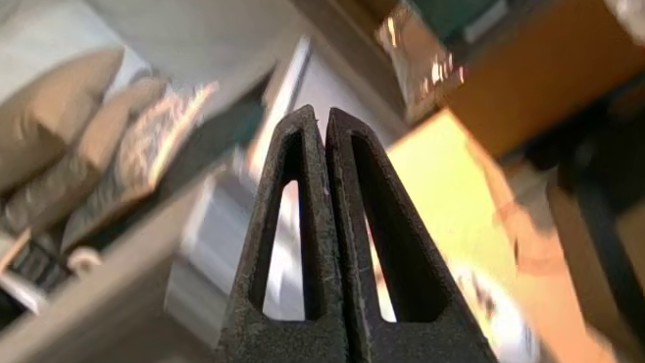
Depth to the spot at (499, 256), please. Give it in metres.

0.649 metres

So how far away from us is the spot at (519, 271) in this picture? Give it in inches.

24.1 inches

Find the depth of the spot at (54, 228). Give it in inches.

63.3 inches

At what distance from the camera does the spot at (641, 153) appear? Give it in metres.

0.616 metres

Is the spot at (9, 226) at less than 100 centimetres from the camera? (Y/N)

N

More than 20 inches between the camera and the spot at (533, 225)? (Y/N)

Y

